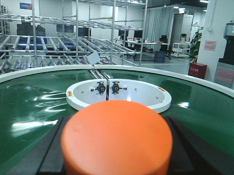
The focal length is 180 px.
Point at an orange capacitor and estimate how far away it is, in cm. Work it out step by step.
Position in the image: (117, 134)
Edges: (61, 137), (172, 137)
Apparent size = 172 − 61 = 111 px
Real size ≈ 5.1 cm
Depth = focal length × real size / apparent size = 180 × 5.1 / 111 = 8.3 cm
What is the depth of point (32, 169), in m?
0.076
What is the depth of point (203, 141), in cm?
9.7
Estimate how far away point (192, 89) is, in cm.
138.4
